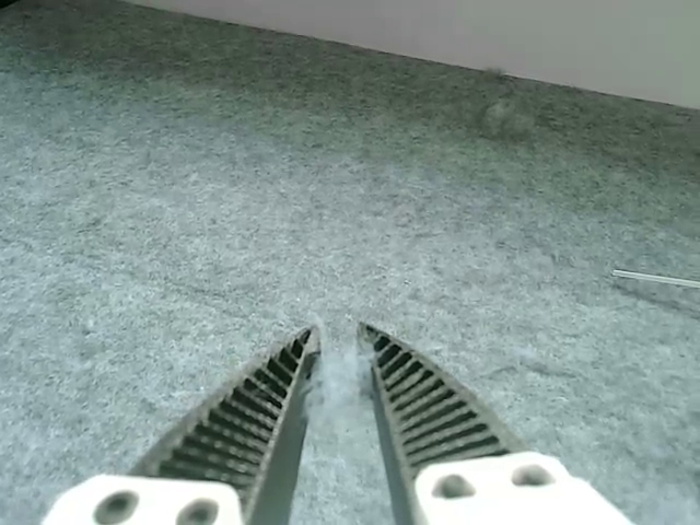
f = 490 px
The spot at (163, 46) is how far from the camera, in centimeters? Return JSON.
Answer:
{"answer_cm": 42}
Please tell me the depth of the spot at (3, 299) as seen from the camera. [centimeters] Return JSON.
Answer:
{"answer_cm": 24}
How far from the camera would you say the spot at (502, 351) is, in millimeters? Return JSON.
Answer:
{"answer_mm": 232}
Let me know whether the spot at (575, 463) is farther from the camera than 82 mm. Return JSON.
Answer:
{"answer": true}
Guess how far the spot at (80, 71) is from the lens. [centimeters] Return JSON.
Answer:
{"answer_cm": 39}
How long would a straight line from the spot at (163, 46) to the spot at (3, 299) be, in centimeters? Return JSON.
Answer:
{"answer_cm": 27}
